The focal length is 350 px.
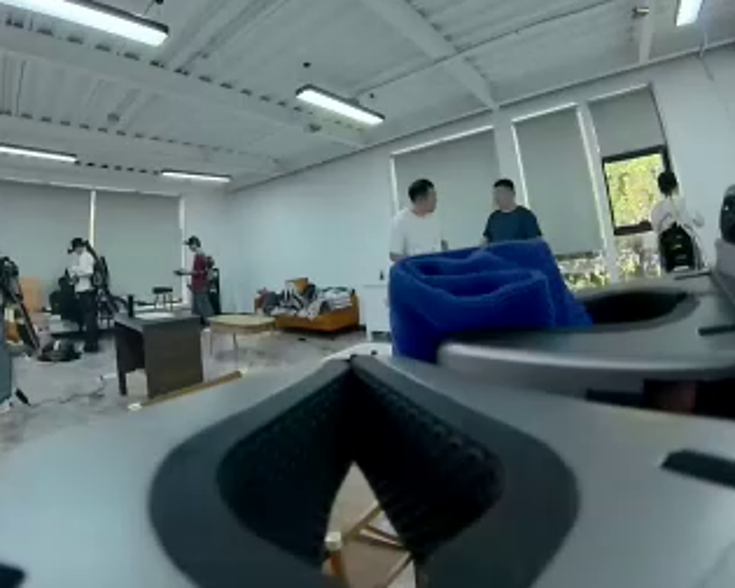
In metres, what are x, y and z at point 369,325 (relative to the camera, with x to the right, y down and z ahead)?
(0.032, 0.421, 4.811)

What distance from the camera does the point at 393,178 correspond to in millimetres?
4758

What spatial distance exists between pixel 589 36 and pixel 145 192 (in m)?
6.546

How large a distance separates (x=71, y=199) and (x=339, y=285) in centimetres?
452.7

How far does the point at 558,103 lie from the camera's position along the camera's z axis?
11.349ft

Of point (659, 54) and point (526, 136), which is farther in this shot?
point (526, 136)

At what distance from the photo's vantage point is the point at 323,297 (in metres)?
5.188

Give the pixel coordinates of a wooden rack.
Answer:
[376,572]

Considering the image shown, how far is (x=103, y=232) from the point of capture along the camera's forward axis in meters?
4.744

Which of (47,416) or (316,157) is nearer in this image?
(47,416)

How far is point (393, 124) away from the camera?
4.404 metres

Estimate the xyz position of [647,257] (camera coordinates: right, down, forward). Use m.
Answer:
(3.103, -0.216, 3.424)

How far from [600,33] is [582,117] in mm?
1064

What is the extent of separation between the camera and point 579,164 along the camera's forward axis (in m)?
3.565

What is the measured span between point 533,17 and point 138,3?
3.116m

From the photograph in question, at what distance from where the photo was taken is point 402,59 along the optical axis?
2782 mm

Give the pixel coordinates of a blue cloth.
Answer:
(486, 295)

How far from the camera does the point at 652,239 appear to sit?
11.011 ft
